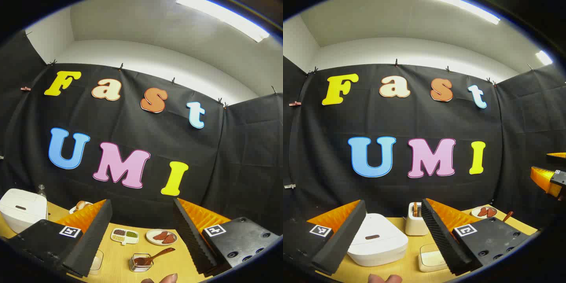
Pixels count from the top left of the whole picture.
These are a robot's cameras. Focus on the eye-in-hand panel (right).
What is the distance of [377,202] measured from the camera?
0.737 metres

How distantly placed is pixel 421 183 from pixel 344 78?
43.22 inches

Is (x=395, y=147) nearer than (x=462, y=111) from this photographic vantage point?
Yes

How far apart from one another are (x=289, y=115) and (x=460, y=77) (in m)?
1.516

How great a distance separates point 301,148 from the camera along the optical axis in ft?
1.924

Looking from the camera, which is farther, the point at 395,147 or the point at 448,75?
the point at 448,75

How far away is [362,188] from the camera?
2.355 ft

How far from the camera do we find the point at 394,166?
79.4cm

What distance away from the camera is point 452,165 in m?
0.872

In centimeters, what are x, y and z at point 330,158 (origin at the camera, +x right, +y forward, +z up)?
(-62.5, 67.0, -13.4)

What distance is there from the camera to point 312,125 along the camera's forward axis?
2.079ft

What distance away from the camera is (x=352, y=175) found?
2.317 feet

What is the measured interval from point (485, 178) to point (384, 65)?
4.330 feet

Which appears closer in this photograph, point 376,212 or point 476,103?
point 376,212

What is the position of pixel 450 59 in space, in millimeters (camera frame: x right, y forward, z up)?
(346, 1056, 981)

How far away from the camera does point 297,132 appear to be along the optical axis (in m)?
0.572

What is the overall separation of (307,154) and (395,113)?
748 mm
